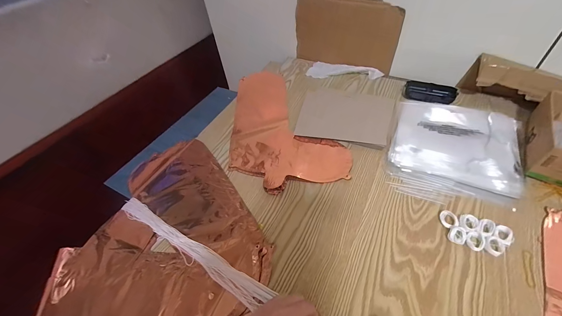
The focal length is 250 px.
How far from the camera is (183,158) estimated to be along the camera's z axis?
0.544m

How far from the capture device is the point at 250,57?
1.116 meters

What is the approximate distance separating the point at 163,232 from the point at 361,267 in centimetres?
32.2

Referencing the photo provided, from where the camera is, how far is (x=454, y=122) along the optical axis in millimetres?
526

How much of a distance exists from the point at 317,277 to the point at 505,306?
9.38 inches

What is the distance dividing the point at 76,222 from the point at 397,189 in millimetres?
1008

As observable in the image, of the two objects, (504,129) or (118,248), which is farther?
(504,129)

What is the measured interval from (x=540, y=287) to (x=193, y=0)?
140.5cm

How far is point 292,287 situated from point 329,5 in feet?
2.018

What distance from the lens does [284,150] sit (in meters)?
0.525

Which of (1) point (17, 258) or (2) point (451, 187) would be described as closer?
(2) point (451, 187)

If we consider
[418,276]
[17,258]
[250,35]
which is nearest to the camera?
[418,276]

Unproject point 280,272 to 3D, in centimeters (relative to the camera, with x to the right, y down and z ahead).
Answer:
(0.0, 16.9, 36.7)

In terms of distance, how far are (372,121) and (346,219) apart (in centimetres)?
25.6

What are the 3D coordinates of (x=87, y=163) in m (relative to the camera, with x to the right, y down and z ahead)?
(-0.600, 0.018, 0.772)

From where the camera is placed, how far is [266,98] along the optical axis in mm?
657

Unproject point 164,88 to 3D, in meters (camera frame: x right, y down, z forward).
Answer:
(-0.449, -0.267, 0.956)

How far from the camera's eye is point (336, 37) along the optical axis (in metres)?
0.642

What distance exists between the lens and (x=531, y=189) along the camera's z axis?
419 millimetres

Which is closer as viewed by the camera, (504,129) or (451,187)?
(451,187)

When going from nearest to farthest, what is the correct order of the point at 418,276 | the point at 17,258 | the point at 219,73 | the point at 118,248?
the point at 418,276 → the point at 118,248 → the point at 17,258 → the point at 219,73

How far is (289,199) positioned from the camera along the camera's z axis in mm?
452

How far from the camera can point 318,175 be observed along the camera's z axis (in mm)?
477
